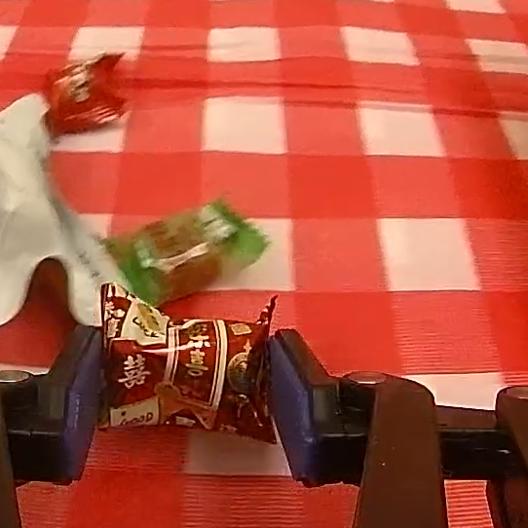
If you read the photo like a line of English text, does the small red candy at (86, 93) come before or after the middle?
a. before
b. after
a

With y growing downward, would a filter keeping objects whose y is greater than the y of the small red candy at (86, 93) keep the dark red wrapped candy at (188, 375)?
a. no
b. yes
b

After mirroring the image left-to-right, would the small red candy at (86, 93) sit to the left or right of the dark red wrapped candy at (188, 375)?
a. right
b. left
a

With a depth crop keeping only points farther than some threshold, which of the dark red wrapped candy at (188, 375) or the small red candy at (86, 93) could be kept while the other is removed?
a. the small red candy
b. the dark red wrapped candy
a

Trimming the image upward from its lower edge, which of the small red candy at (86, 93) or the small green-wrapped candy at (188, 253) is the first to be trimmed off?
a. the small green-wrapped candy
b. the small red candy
a

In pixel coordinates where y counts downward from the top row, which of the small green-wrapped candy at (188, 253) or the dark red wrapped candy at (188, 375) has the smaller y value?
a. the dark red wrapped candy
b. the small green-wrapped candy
b

